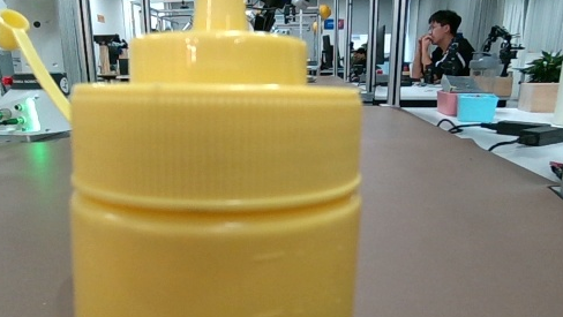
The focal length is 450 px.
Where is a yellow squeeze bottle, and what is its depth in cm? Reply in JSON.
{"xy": [217, 168], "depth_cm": 7.1}
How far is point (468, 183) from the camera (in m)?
0.63
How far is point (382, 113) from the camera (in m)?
1.44
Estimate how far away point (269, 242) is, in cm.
7.4
